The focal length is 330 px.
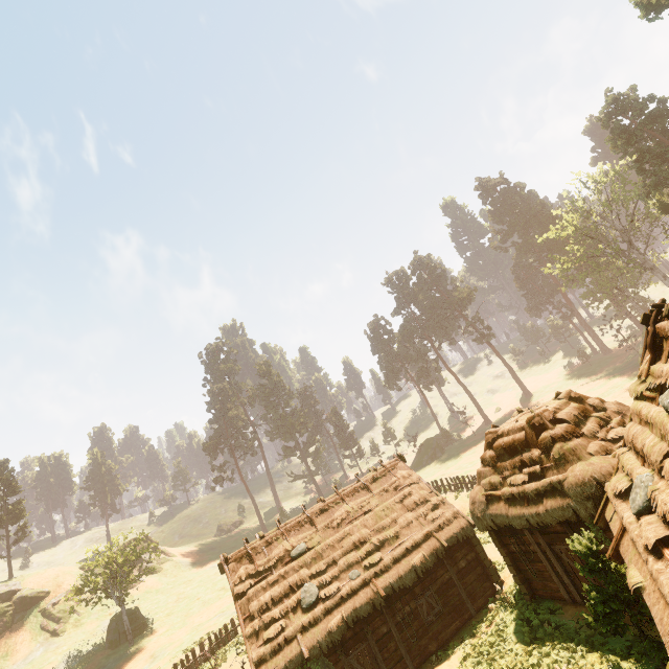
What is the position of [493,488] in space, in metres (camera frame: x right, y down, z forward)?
(7.01, 6.78, 14.70)

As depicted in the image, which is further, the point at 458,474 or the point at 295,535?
the point at 458,474

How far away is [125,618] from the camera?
3388cm

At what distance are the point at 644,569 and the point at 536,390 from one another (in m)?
65.7

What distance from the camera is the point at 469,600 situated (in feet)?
55.8

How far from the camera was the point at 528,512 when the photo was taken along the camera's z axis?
12766 millimetres

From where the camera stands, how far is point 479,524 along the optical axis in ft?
49.6

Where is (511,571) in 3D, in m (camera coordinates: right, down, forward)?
(7.66, 10.24, 14.46)

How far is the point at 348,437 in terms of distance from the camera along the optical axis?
238 ft

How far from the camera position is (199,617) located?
3500 centimetres

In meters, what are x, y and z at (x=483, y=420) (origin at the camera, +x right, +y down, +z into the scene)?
(30.06, 17.40, 67.50)

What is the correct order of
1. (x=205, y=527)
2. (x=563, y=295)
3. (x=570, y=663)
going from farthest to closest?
(x=205, y=527)
(x=563, y=295)
(x=570, y=663)

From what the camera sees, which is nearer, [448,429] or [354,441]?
[354,441]

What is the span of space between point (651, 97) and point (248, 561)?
5236cm

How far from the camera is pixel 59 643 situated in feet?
123

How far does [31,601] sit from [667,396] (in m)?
63.1

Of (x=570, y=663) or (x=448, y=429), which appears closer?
(x=570, y=663)

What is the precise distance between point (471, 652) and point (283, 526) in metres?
10.7

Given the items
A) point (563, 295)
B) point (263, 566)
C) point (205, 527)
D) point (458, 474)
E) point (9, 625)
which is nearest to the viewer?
point (263, 566)

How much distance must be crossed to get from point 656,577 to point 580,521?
22.5 feet

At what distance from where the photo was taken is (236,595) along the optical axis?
653 inches

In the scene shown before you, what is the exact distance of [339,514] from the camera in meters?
19.9

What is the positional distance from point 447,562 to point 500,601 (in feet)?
8.60
